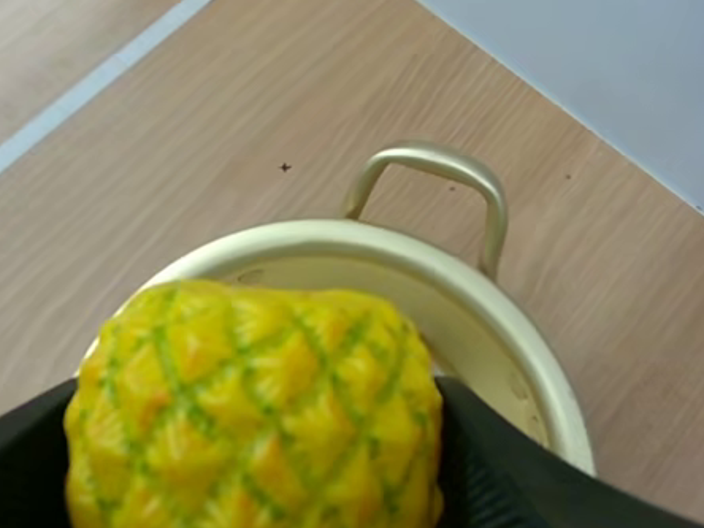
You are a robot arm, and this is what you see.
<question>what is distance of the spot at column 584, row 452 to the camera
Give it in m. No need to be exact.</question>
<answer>0.19</answer>
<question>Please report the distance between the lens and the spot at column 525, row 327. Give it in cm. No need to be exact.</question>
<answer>19</answer>
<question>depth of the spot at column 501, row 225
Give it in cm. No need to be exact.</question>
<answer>28</answer>
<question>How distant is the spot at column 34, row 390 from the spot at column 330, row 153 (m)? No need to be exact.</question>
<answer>0.17</answer>
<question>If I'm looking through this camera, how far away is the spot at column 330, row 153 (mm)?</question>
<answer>294</answer>
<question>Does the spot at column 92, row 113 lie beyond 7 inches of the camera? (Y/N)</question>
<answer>Y</answer>
